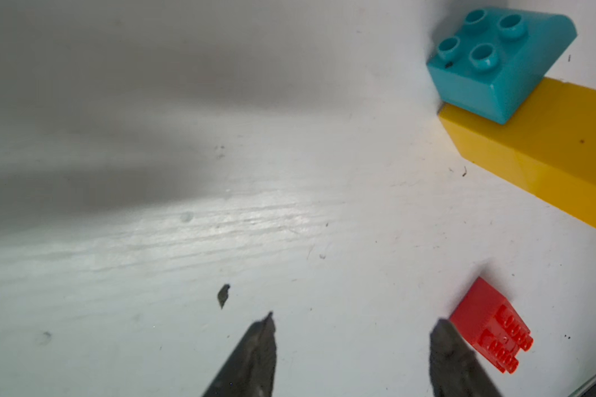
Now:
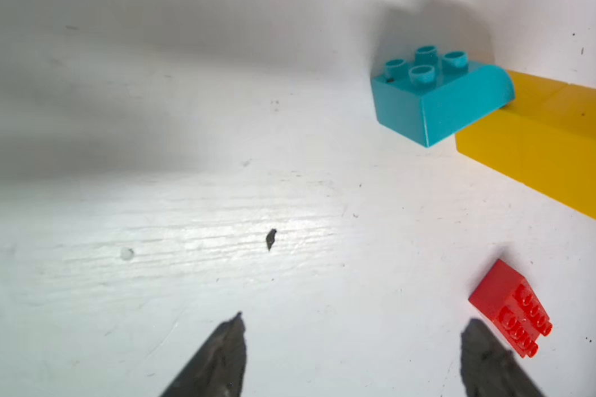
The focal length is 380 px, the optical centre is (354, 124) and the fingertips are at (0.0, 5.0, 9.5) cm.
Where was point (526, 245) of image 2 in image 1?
[508, 259]
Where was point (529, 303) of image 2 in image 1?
[511, 323]
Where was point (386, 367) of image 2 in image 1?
out of view
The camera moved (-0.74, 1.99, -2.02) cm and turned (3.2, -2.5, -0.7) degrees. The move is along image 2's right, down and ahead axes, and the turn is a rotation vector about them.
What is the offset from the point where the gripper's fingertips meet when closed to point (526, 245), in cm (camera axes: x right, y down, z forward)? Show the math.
Match in image 1: (508, 259)
Lens distortion: small
Corrected for the turn = (508, 259) rotated by (-3.2, 2.5, 0.7) degrees = (529, 288)
Disparity in y = 288 − 245 = 43 px
Pixels from centre = 288 − 124 = 164 px
Depth = (focal length × move down − pixels from centre × move ahead) / disparity = (380 × 1.99 − 164 × (-2.02)) / 43 = (756.2 − (-331.28)) / 43 = 1087.48 / 43 = 25.3 cm
Right of the camera ≈ 11.5 cm
Down from the camera ≈ 7.6 cm
From the fingertips = (right, down, depth) − fingertips = (11.5, 7.6, 25.3) − (0.0, 5.0, 9.5) = (11.5, 2.6, 15.8) cm
Between the fingers? no
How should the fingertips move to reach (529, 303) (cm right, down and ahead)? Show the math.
Match in image 1: (511, 323)
Lens distortion: small
Corrected for the turn = (511, 323) rotated by (-3.2, 2.5, 0.7) degrees = (534, 357)
Disparity in y = 357 − 303 = 54 px
Pixels from centre = 357 − 124 = 233 px
Depth = (focal length × move down − pixels from centre × move ahead) / disparity = (380 × 1.99 − 233 × (-2.02)) / 54 = (756.2 − (-470.66)) / 54 = 1226.86 / 54 = 22.7 cm
Right of the camera ≈ 10.5 cm
Down from the camera ≈ 10.1 cm
From the fingertips = (right, down, depth) − fingertips = (10.5, 10.1, 22.7) − (0.0, 5.0, 9.5) = (10.5, 5.1, 13.2) cm
Between the fingers? no
